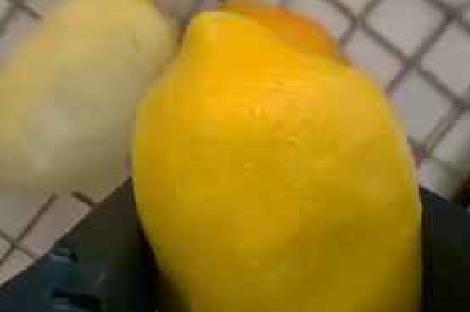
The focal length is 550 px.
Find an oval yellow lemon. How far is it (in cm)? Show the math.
Location: (277, 207)
Endpoints: (138, 210), (421, 210)
Size in pixels = 421 - 138 = 283 px
Actual size: about 4.3 cm
Distance from the camera = focal length * actual size / size in pixels = 550 * 4.3 / 283 = 8.4 cm
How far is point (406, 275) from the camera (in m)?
0.08
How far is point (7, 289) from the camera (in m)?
0.07
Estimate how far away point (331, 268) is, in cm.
7.9
